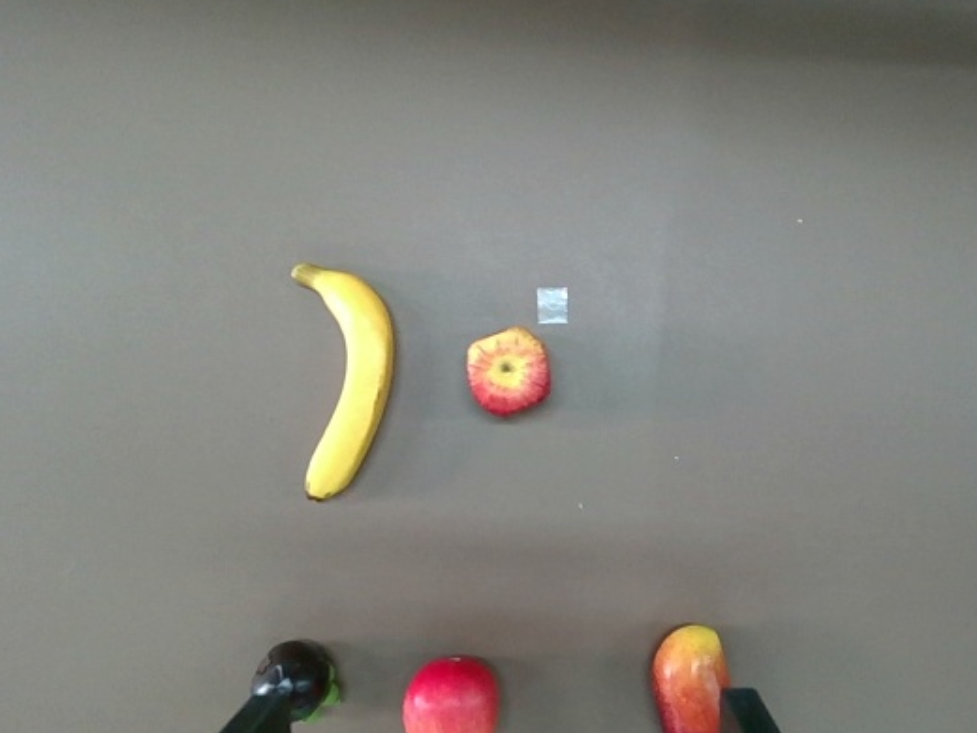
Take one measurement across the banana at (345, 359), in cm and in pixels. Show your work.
Actual span ≈ 16.3 cm
Edges: (340, 271), (353, 475)
Span in pixels = sqrt((353 - 340)^2 + (475 - 271)^2) = 204 px
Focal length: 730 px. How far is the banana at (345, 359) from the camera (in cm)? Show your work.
Distance = focal length * actual span / span in pixels = 730 * 16.3 / 204 = 58.3 cm
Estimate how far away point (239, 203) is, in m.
0.595
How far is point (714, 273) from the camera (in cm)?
60.1
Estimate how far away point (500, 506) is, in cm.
61.2
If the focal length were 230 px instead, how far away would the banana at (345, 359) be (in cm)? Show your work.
Distance = focal length * actual span / span in pixels = 230 * 16.3 / 204 = 18.4 cm
